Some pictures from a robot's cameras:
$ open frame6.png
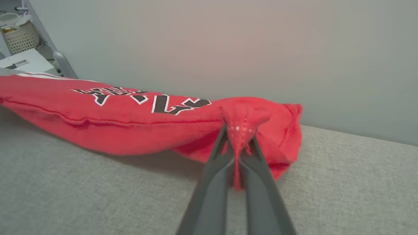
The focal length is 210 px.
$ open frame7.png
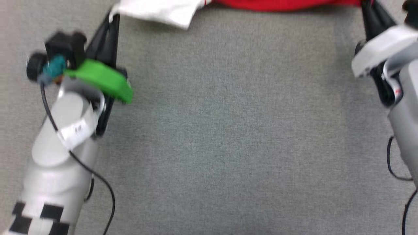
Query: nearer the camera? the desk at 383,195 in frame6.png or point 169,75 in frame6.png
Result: The desk at 383,195 in frame6.png is closer to the camera.
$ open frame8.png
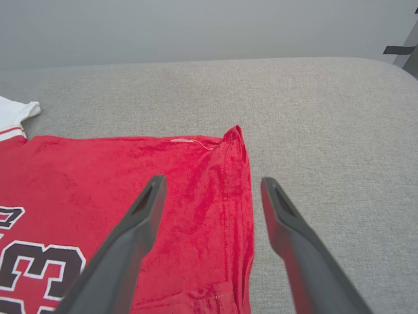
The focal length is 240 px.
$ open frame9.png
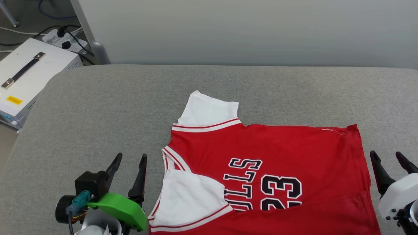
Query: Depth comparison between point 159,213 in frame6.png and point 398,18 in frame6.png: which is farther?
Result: The farther one is point 398,18 in frame6.png.
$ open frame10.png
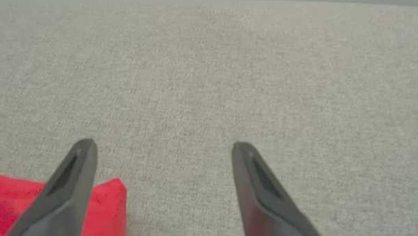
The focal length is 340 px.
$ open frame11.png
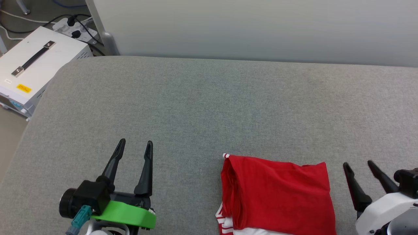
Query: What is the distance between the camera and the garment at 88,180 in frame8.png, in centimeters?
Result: Estimated at 23.8 cm.
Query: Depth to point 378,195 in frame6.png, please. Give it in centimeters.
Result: Somewhere near 15.0 cm.
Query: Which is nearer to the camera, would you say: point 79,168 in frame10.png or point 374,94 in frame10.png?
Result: Point 79,168 in frame10.png, by the look of it.
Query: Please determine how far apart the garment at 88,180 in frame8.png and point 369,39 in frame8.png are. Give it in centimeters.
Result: 60.8 cm or so.
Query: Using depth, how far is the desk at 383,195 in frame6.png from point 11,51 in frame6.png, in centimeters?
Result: Straight line: 140.3 cm.
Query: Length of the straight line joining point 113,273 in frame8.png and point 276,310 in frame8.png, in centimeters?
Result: Estimated: 16.3 cm.
